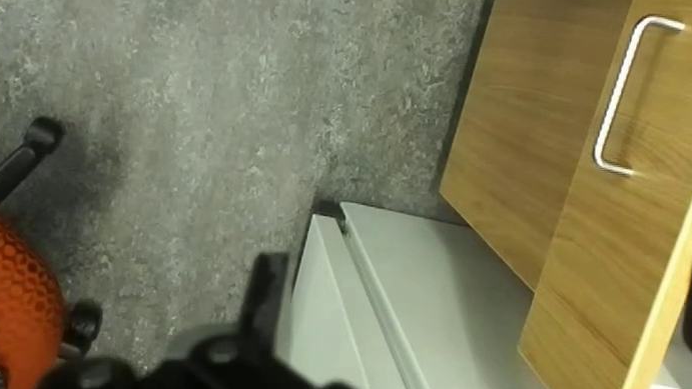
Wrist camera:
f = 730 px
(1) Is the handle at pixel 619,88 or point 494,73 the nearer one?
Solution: handle at pixel 619,88
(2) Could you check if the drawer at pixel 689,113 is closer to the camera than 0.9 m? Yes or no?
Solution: yes
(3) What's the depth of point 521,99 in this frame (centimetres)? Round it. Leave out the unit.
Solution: 90
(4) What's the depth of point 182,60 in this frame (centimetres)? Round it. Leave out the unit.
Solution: 118
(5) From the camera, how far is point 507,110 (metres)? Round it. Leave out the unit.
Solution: 0.94
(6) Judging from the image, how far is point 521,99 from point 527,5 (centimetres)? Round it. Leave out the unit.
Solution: 14
